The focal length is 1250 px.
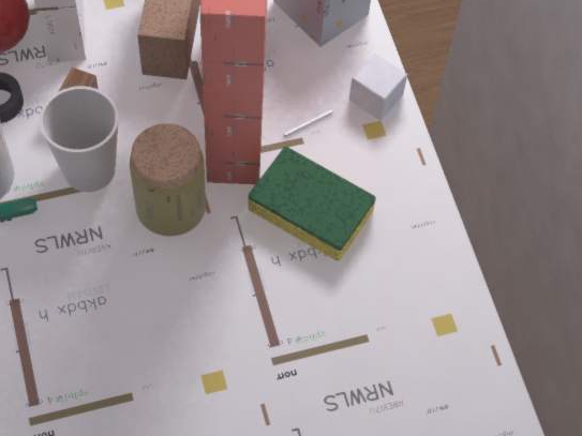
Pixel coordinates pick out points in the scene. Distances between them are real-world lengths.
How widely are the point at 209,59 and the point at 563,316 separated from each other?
0.939 m

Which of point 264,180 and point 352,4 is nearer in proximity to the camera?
point 264,180

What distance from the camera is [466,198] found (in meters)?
2.186

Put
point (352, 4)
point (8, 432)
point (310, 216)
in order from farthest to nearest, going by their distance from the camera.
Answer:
point (352, 4) → point (310, 216) → point (8, 432)

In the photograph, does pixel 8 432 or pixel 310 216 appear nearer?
pixel 8 432

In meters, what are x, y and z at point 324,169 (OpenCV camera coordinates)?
(0.033, -0.049, 1.261)

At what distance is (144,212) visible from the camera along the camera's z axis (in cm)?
122.0

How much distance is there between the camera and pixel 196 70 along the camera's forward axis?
1348 mm

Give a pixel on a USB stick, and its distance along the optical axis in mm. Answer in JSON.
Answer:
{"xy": [12, 209], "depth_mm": 1249}

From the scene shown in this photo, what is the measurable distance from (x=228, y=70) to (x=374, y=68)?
0.249m

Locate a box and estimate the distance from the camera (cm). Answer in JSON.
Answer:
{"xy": [169, 17], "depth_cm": 129.1}

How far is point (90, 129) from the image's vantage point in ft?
4.153

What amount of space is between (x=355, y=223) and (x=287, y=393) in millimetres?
182

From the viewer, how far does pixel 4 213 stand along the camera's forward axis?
4.090 feet

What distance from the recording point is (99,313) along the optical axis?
121.0cm

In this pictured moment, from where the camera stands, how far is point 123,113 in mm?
1319

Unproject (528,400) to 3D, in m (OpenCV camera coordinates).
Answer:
(0.226, 0.173, 1.185)

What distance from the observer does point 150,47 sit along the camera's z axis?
1296 millimetres

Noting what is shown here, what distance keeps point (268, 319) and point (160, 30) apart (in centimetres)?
31.8
